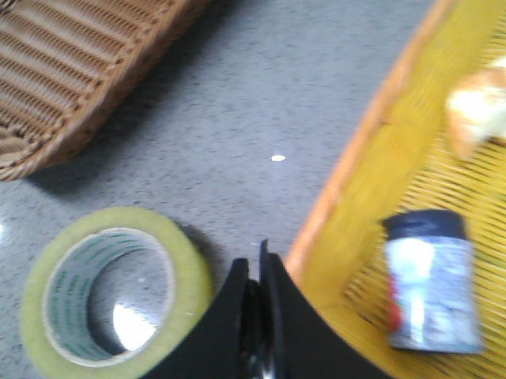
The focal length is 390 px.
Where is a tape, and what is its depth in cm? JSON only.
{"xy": [60, 345], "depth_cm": 22.9}
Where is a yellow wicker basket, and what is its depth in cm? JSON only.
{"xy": [398, 165], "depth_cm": 27.0}
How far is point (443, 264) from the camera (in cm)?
21.4
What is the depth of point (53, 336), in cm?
23.1
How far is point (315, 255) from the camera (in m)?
0.22
